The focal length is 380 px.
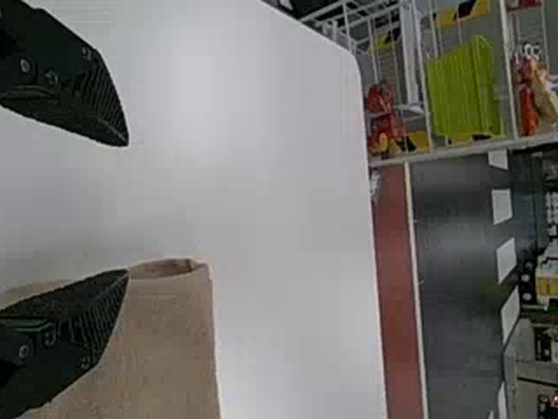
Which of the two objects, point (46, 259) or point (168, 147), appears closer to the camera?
point (46, 259)

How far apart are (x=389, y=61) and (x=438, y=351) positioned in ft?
8.737

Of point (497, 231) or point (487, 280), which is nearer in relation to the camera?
point (487, 280)

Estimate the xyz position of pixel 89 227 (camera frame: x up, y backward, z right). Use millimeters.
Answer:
(-14, -281, -144)

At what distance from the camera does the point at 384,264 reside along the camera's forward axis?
8.758 ft

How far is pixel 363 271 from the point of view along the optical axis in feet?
1.992

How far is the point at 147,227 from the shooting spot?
0.319 m

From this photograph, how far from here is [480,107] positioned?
1371 millimetres

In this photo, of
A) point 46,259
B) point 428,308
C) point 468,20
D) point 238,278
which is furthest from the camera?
point 428,308

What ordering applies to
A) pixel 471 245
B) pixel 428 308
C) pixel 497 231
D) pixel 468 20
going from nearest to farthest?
pixel 468 20 < pixel 428 308 < pixel 471 245 < pixel 497 231

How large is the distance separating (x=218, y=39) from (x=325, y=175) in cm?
23.3

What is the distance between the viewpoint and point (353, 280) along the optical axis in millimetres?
580

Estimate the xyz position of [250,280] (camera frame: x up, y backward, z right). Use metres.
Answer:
(-0.077, -0.411, -0.032)

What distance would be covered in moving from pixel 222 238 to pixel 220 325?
8.7cm

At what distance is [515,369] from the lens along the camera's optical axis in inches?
230.28

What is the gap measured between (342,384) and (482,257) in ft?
17.726

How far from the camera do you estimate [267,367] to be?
424 mm

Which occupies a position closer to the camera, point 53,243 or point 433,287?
point 53,243

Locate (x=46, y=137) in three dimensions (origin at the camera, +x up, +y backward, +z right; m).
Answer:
(0.052, -0.263, -0.167)

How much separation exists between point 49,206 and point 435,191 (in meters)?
3.842

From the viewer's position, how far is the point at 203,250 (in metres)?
0.364

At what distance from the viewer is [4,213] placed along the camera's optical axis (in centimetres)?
23.9

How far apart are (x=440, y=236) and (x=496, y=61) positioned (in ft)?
8.126
